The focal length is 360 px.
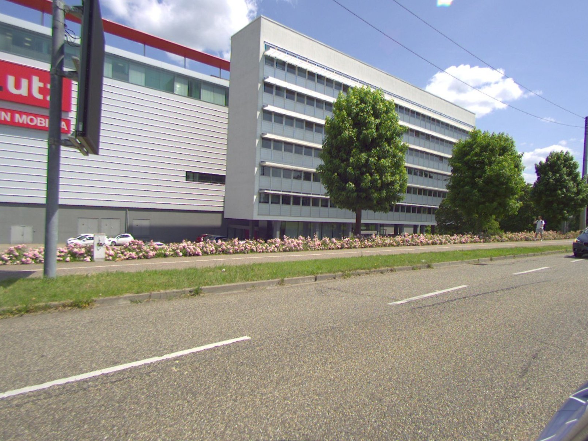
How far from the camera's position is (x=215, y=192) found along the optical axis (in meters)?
60.5

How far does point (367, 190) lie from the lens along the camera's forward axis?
18129mm

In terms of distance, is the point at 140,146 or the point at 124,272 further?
the point at 140,146

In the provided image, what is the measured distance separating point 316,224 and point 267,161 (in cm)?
1289

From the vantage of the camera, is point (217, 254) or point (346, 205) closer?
point (217, 254)

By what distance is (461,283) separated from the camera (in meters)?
8.68

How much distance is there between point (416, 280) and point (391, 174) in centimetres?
1107

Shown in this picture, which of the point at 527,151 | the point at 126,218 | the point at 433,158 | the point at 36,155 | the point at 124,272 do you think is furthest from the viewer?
the point at 433,158

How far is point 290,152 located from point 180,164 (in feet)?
62.1

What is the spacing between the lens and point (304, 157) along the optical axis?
165 feet

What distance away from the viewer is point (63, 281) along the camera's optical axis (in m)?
7.25

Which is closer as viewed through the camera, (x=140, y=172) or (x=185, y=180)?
(x=140, y=172)

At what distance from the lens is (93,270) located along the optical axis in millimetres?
8342

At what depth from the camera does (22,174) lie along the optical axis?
43.9m

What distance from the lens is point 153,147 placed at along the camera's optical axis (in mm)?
53808

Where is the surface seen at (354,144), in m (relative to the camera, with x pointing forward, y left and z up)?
(18.34, -3.03, 3.68)

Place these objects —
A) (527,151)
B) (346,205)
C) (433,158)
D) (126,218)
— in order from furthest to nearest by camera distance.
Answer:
1. (433,158)
2. (126,218)
3. (527,151)
4. (346,205)

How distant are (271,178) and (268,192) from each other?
1.97m

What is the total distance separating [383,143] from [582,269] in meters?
9.52

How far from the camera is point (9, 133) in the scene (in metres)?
43.0

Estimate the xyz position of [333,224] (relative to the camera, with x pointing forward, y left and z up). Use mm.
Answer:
(57343, -6268, -554)

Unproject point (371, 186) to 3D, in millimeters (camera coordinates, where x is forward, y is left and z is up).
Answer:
(18101, -3844, 1628)

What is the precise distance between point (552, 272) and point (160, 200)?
52284 mm
